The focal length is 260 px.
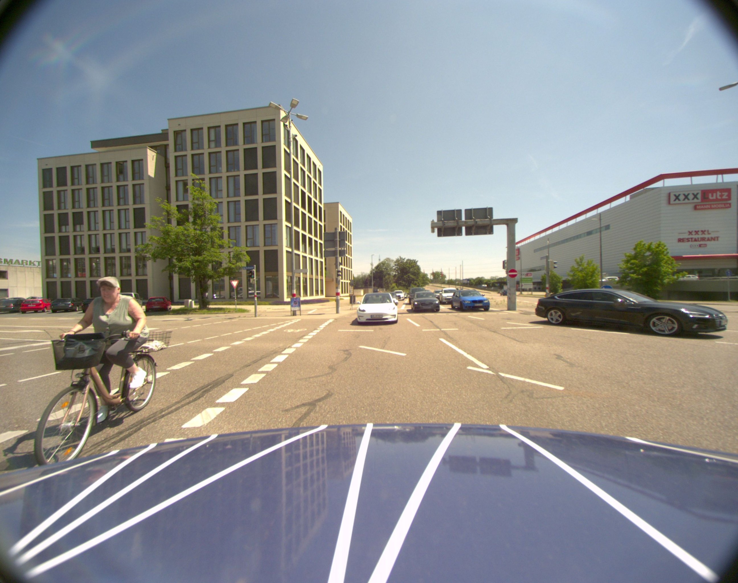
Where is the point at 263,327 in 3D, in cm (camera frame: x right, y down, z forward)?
(-533, 165, 1291)

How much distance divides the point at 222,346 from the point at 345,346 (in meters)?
4.06

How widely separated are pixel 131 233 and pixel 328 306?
3305cm

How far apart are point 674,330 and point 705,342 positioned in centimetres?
75

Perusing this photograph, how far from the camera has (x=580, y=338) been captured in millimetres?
7849

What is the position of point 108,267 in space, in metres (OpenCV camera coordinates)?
(-40.08, -4.07, 39.61)

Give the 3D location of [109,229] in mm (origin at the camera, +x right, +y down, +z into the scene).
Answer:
(-39464, -9807, 39230)

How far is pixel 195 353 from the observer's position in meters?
7.39

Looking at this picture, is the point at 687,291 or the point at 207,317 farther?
the point at 687,291

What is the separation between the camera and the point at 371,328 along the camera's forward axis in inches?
447

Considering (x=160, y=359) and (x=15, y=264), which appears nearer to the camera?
(x=160, y=359)

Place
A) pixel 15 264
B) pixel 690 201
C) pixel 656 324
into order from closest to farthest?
pixel 656 324 → pixel 15 264 → pixel 690 201

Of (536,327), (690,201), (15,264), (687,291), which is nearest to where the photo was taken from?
(536,327)

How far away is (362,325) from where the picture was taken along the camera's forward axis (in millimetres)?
11757

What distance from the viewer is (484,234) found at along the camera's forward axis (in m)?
17.2

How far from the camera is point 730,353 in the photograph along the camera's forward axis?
5.96 meters

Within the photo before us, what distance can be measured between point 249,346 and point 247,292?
30596 millimetres

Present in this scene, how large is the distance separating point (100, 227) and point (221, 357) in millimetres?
50349

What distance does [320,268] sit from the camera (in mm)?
48625

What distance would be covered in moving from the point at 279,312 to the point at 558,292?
60.4 meters

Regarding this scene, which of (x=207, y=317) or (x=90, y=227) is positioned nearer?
(x=207, y=317)

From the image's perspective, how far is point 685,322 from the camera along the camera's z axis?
7168 millimetres

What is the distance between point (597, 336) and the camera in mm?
8239
